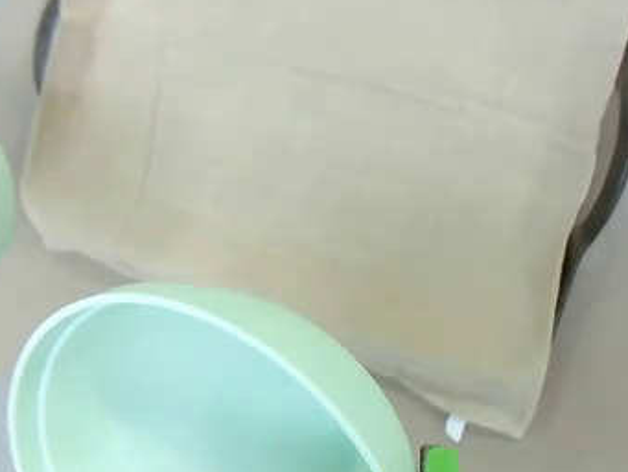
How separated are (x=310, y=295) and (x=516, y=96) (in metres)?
0.179

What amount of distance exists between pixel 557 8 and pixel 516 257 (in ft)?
0.500

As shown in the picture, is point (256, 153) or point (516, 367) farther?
point (256, 153)

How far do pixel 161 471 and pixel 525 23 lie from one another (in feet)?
1.066

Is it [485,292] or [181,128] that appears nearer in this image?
[485,292]

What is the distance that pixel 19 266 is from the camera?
1.774 feet

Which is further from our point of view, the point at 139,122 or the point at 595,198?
the point at 139,122

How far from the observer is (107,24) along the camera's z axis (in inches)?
18.70

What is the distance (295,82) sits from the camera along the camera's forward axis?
0.430m

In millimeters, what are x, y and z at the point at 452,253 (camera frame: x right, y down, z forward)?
(84, 10, 401)

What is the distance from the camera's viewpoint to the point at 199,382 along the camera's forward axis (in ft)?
0.531

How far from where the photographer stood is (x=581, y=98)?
363 millimetres

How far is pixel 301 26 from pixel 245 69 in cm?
4.7

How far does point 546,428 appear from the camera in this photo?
1.316 ft

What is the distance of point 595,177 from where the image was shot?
37.5 centimetres

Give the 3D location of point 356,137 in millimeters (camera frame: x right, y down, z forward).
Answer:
(26, -62, 419)

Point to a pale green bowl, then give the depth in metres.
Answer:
(181,436), 0.167 metres

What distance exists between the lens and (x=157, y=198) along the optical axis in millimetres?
474
